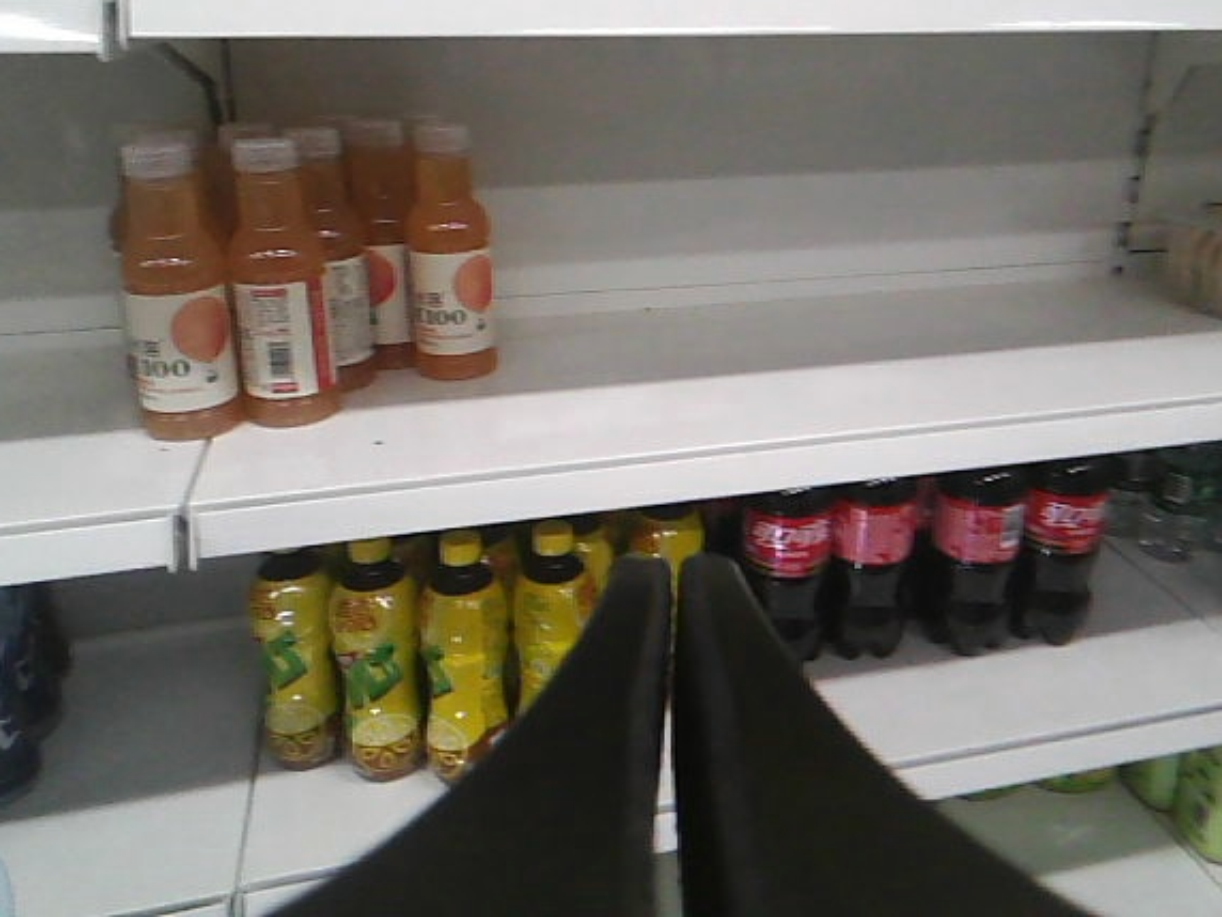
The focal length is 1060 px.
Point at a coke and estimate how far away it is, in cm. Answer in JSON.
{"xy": [1064, 516], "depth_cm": 96.0}
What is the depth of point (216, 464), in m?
0.69
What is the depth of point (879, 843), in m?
0.07
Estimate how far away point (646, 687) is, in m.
0.09
